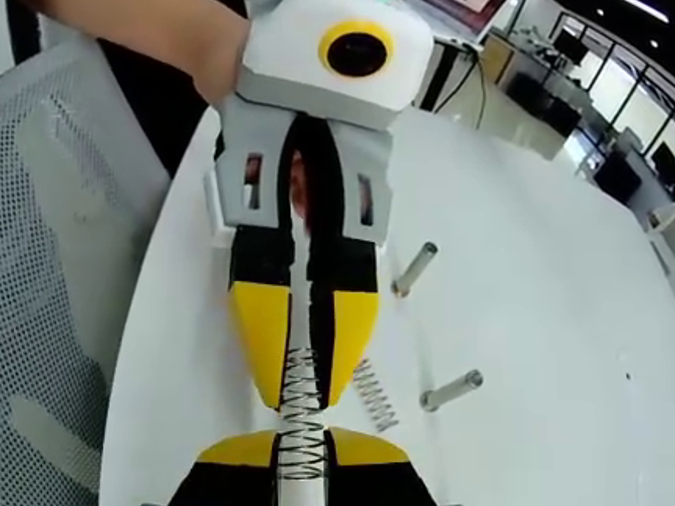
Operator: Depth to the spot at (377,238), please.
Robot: 14.2 centimeters
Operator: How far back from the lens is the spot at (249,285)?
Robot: 11.4 centimeters
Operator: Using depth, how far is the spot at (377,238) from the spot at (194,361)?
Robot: 14.5 centimeters
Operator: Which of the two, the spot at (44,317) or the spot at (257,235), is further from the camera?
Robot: the spot at (44,317)
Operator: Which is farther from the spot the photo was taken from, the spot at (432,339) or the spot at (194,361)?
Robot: the spot at (432,339)
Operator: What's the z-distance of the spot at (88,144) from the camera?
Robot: 19.1 centimeters
